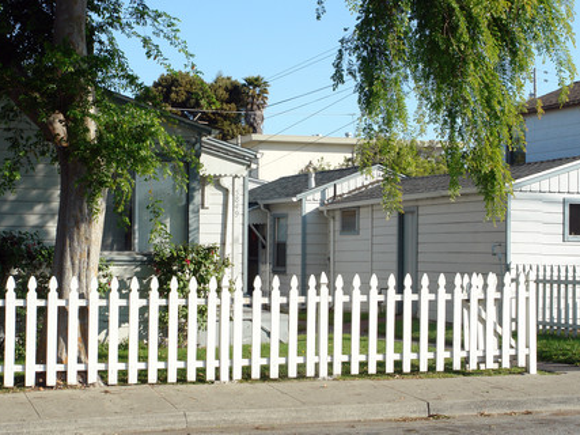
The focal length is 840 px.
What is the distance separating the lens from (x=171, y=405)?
815 centimetres

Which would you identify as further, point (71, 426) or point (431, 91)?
point (431, 91)

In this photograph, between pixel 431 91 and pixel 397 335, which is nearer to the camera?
pixel 431 91

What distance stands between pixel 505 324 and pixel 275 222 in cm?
1369

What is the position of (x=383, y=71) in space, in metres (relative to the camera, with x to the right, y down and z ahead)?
(1.31, -2.04, 11.74)

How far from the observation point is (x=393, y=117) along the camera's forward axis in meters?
11.6

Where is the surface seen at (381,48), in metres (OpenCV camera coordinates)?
(1.27, -2.37, 11.77)

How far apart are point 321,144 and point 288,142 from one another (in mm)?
1881

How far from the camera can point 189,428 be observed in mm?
7729

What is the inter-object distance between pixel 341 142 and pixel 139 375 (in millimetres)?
32428

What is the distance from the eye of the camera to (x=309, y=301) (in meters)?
9.72

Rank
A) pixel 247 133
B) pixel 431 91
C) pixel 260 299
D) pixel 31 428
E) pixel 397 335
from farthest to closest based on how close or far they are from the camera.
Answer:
1. pixel 247 133
2. pixel 397 335
3. pixel 431 91
4. pixel 260 299
5. pixel 31 428

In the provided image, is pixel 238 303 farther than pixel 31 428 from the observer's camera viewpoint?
Yes

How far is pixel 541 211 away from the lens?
1627cm

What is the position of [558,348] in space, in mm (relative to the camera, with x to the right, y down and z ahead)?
(4060, 1981, 12798)

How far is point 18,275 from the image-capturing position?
12.0m

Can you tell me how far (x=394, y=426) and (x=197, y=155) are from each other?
6029 mm

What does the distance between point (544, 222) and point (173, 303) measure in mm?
9454

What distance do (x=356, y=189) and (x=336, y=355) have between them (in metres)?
12.9

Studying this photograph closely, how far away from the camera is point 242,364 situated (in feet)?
31.7

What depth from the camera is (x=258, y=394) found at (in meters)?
8.82

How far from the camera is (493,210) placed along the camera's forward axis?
37.7ft

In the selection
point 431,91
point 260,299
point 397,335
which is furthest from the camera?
point 397,335
